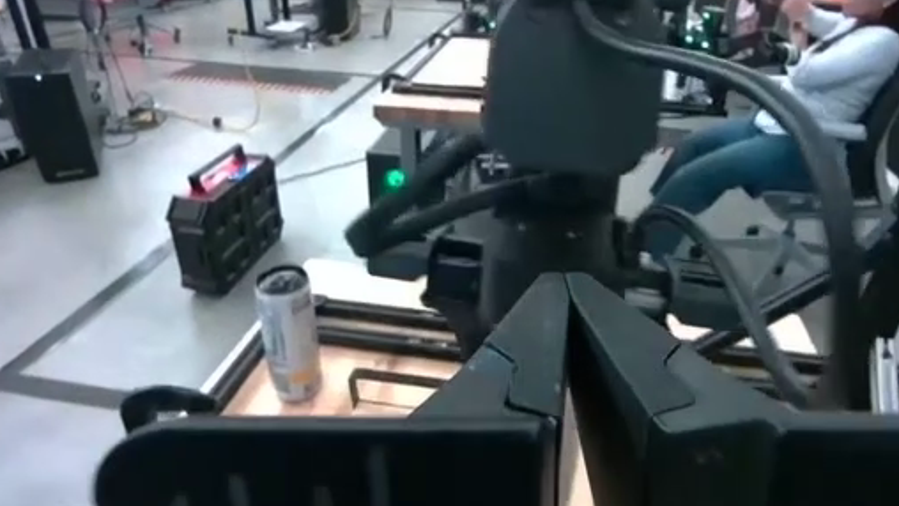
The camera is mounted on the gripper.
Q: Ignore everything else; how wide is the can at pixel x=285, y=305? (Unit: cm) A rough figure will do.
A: roughly 5 cm
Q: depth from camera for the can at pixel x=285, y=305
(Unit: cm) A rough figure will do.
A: roughly 60 cm
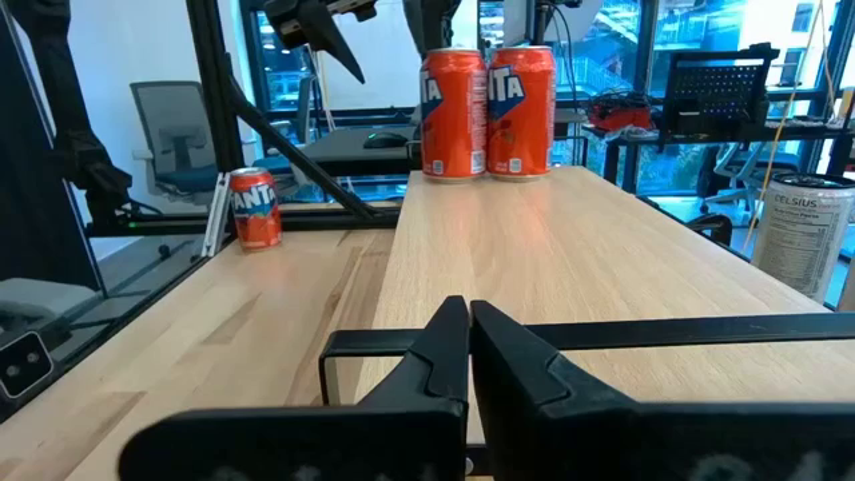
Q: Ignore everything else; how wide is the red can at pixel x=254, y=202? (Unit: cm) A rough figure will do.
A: roughly 6 cm
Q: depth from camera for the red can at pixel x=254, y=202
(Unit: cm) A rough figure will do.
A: roughly 67 cm
